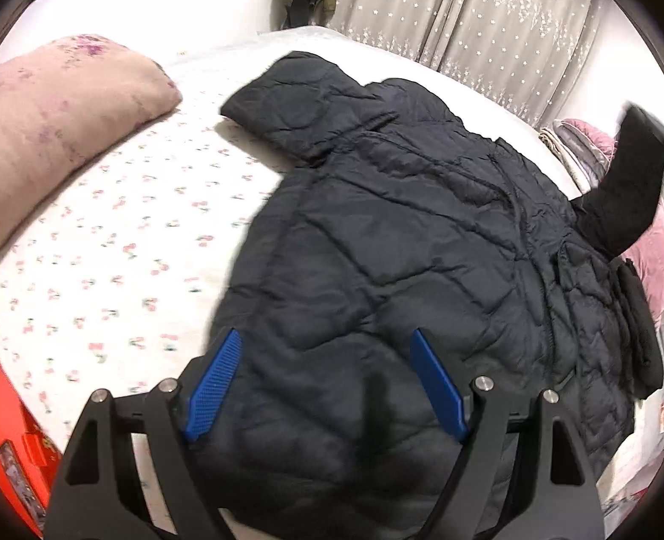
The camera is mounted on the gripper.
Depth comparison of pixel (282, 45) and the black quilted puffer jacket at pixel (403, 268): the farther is pixel (282, 45).
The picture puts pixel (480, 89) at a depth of 157 cm.
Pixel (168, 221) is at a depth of 18 cm.
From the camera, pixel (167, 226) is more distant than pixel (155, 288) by 3 cm.
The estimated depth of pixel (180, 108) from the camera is 28 cm.
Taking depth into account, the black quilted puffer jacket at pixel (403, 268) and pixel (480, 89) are 242 cm apart.
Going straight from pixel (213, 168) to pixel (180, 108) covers 18 cm.
